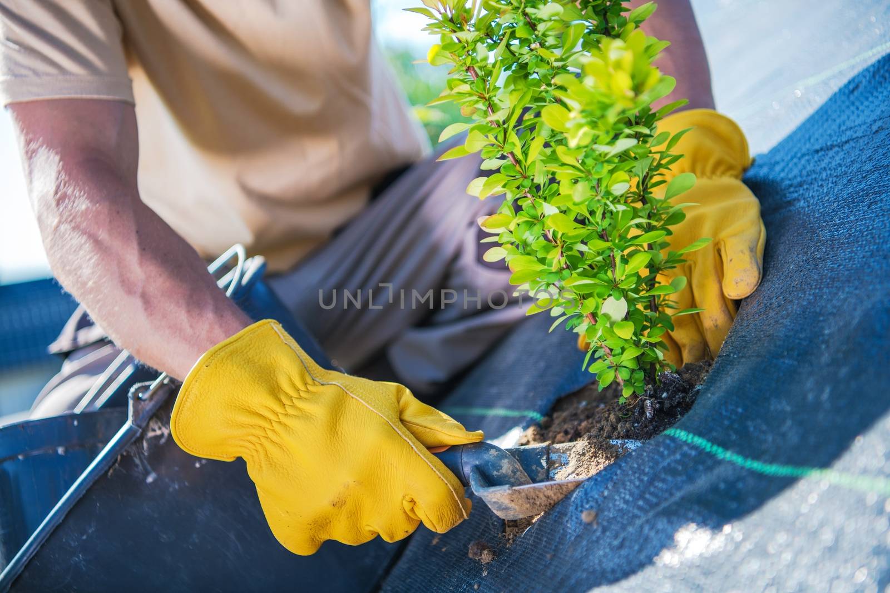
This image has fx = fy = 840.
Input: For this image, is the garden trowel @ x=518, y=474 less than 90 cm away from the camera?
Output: Yes
